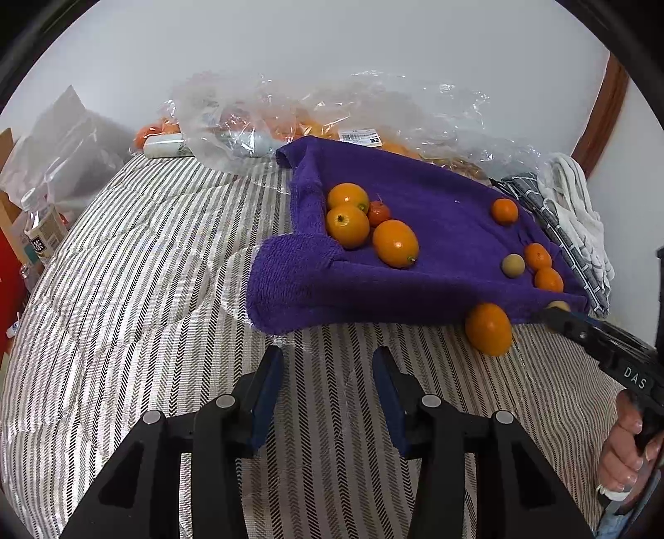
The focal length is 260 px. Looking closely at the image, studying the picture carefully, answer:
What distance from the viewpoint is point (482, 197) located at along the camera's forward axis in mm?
304

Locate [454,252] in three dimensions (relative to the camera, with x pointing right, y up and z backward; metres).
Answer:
(0.116, 0.032, -0.217)

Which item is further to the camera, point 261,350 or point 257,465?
point 261,350

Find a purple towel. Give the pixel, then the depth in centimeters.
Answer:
(435,231), 23.1 centimeters

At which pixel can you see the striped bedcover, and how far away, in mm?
(124, 290), 127 mm

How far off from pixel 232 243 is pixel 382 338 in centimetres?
12.2

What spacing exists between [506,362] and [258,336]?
0.176 m

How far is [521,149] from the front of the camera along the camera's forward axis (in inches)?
12.12

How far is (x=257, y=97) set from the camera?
0.248m

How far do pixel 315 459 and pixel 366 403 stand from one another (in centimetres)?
3.9

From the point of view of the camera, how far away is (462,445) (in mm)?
54

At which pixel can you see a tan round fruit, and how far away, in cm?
[513, 264], 20.3 cm

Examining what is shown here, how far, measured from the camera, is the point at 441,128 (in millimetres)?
326

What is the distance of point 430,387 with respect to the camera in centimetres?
13.2

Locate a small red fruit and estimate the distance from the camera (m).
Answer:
(379, 212), 0.199 m

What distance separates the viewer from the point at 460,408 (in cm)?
12.6

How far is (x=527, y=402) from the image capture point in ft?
0.434

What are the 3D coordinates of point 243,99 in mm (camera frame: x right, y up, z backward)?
(-108, 236, -244)

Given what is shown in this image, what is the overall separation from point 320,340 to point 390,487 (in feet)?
0.290

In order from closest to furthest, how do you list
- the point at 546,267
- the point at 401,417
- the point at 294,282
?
the point at 401,417
the point at 294,282
the point at 546,267

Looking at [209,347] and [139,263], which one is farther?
[139,263]
